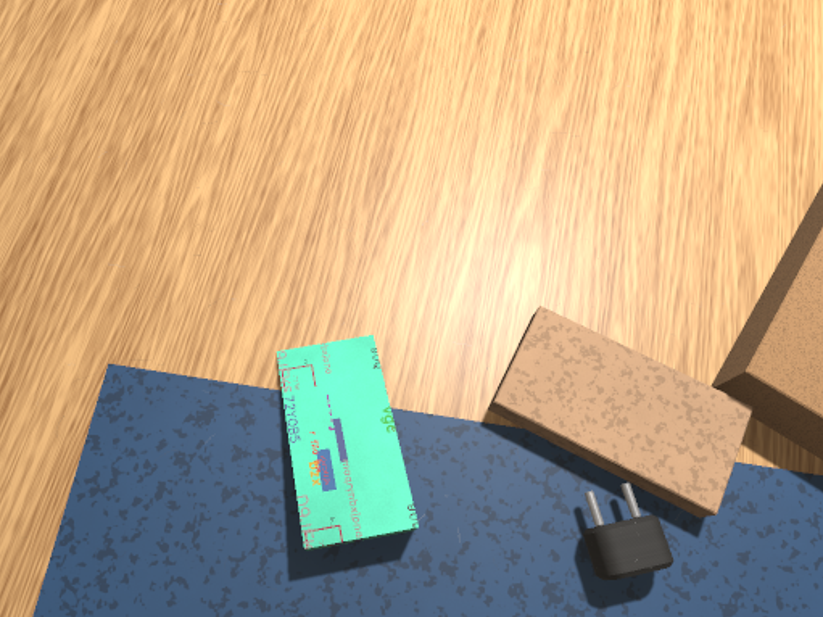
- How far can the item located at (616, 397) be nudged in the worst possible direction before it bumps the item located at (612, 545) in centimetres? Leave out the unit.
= 0.4
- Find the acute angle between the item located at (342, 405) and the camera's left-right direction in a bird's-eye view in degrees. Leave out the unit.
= 78
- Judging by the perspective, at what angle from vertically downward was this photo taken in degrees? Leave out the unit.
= 23
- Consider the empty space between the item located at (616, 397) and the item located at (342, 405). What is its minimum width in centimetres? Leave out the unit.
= 5.2
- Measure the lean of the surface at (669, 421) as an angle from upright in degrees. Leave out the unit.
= 90
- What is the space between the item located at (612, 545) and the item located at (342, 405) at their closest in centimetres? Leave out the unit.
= 8.3
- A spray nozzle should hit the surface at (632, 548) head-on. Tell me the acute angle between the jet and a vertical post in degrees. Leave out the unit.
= 0
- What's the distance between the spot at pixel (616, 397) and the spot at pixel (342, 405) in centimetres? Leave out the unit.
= 14.1
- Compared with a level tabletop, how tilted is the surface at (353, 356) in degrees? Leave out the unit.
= 13
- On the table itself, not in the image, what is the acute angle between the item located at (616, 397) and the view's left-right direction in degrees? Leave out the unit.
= 26
